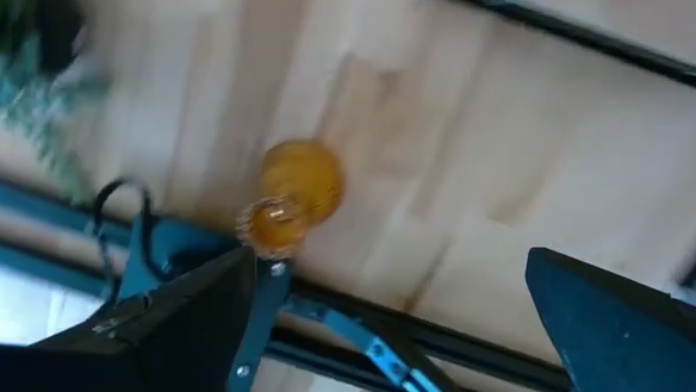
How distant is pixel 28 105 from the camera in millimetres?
242

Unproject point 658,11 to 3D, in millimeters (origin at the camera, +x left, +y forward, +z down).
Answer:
(-208, 254, -124)

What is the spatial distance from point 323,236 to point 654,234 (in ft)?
0.884

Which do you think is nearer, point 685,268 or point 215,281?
point 215,281

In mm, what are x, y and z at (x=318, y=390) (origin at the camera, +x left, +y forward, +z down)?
(27, 347, 177)

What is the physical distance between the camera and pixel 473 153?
294 millimetres

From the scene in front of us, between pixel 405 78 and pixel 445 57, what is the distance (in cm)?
3.1

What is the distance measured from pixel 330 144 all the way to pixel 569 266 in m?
0.227

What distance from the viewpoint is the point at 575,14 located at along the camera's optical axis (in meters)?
0.259

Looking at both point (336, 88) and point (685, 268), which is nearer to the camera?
point (336, 88)

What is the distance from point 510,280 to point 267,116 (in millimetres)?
240

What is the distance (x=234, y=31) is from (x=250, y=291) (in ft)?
0.757

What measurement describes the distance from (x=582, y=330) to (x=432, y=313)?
10.51 inches

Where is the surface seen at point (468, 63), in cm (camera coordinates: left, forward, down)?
(-8.6, 27.5, -9.4)

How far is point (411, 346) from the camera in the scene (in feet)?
0.963

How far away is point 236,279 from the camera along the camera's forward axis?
0.302ft

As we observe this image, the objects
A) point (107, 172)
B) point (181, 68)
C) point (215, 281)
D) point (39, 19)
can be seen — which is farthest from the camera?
point (107, 172)

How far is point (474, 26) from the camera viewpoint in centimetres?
26.8

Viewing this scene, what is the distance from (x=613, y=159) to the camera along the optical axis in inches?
11.39

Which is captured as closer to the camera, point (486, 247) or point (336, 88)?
point (336, 88)

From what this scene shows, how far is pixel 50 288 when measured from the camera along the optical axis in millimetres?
323

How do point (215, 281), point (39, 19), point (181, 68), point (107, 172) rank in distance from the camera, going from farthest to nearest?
point (107, 172) → point (181, 68) → point (39, 19) → point (215, 281)

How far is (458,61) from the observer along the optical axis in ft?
0.901
